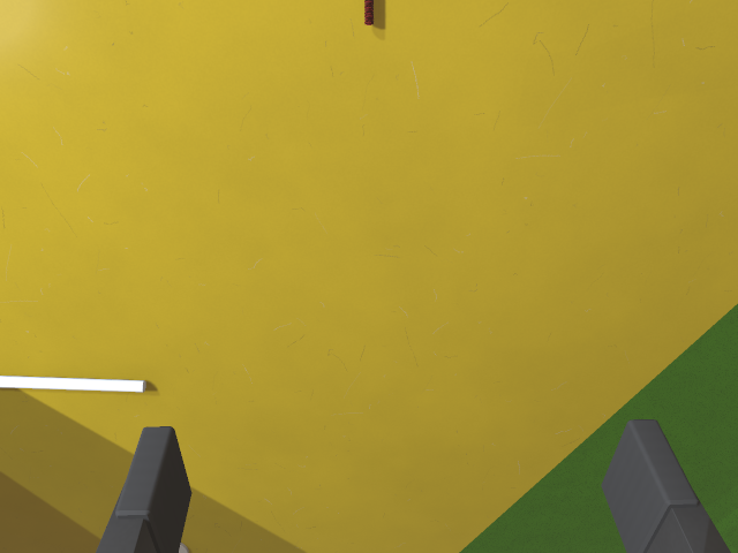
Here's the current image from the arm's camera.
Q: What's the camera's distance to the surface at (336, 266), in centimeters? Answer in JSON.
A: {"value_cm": 24.8}
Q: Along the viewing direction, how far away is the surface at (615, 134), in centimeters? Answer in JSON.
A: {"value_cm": 21.5}
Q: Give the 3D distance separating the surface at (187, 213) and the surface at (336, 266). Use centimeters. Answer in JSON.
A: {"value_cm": 6.1}
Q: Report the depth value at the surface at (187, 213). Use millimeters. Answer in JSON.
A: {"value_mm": 232}
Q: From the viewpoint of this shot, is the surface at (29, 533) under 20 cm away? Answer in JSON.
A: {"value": false}
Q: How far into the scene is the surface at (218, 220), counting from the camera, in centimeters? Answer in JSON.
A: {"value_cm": 23.4}
